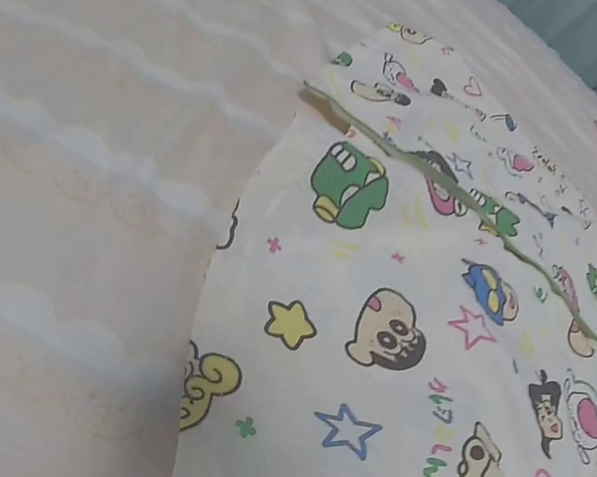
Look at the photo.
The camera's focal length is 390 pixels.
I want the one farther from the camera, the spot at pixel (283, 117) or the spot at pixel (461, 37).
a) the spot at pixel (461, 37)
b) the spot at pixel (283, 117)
a)
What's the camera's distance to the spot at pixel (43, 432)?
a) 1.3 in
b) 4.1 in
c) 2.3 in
b)
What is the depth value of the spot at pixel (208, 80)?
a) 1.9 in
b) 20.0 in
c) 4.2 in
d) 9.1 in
d)
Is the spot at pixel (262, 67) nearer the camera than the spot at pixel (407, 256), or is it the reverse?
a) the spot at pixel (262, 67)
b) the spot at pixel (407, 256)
b)
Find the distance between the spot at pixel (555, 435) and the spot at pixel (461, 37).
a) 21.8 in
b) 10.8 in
a)
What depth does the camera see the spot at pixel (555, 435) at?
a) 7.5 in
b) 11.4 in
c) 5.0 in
a)
